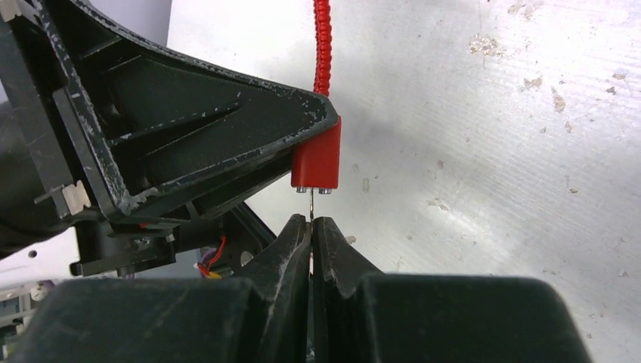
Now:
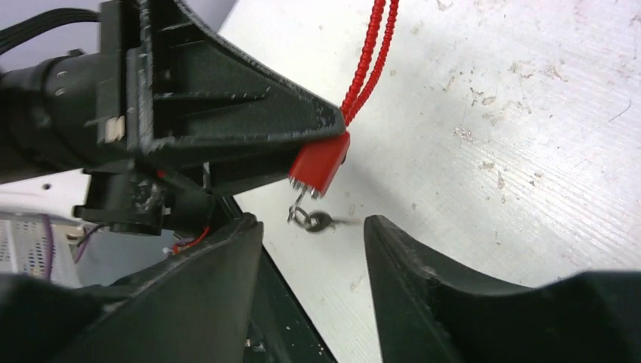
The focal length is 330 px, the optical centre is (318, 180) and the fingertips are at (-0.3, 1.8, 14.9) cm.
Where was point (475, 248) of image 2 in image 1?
[539, 204]
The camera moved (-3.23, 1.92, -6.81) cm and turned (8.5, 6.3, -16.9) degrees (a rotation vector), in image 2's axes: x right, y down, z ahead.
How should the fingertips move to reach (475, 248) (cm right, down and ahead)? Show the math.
Same point in image 1: (539, 204)
Lens distortion: small
Corrected for the turn = (539, 204) rotated by (-8.5, -6.3, 16.9) degrees = (474, 307)
Shift in y = 307 - 248 = 59 px
Pixels from centre = 307 - 180 = 127 px
Depth = (focal length * move down - pixels from centre * move ahead) / shift = (330 * 1.92 - 127 * (-6.81)) / 59 = (633.6 - (-864.87)) / 59 = 1498.47 / 59 = 25.4 cm
Right of the camera = (x - centre x) * depth / focal length = (475 - 318) * 25.4 / 330 = 12.1 cm
Down from the camera = (y - centre y) * depth / focal length = (248 - 180) * 25.4 / 330 = 5.2 cm
From the fingertips = (right, down, depth) - fingertips = (12.1, 5.2, 25.4) - (-0.3, 1.8, 14.9) = (12.4, 3.4, 10.5) cm
Is that point where the fingertips would close? no
